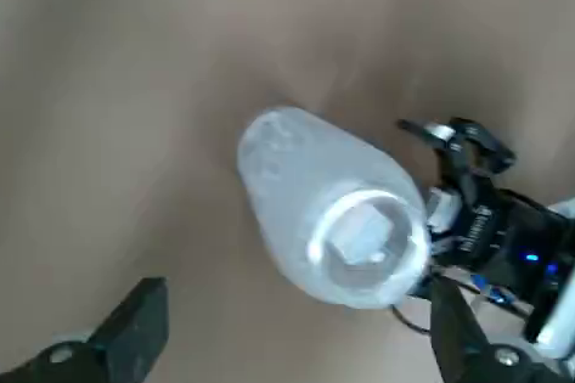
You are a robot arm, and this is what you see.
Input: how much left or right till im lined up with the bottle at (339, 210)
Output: Approximately 1.3 centimetres to the right.
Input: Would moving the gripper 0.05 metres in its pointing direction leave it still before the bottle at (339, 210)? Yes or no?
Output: Yes.
